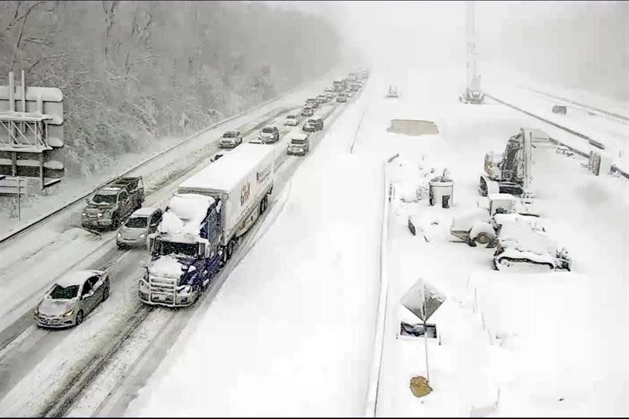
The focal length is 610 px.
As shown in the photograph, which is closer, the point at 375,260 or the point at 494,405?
the point at 494,405

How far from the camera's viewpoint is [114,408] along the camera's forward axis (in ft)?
51.3

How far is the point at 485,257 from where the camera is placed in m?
28.2

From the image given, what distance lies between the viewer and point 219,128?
58031 millimetres

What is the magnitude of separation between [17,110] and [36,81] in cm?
2017

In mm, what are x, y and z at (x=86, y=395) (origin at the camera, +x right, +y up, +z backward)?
(-6117, -4990, -16359)

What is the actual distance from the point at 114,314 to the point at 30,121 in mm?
7078

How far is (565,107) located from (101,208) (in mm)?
60729

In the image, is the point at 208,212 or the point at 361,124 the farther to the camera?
the point at 361,124

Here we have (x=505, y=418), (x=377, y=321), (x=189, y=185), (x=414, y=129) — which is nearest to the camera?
(x=505, y=418)

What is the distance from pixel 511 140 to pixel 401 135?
18.7 meters

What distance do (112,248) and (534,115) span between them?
5266 cm

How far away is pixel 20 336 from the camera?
19.7 metres

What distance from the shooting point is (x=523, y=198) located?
37.0 metres

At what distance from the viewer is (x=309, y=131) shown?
5622cm

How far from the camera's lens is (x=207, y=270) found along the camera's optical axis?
73.7 ft

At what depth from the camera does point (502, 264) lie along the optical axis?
2602 centimetres

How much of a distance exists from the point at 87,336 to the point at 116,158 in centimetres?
2681

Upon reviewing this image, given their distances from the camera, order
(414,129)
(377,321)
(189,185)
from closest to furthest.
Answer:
(377,321) → (189,185) → (414,129)

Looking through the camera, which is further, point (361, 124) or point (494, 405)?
point (361, 124)

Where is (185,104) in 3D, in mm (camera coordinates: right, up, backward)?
(-13282, 10794, -62500)

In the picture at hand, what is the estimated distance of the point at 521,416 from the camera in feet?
51.5

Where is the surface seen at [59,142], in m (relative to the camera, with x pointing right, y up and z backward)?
(-8.66, 2.29, -20.72)
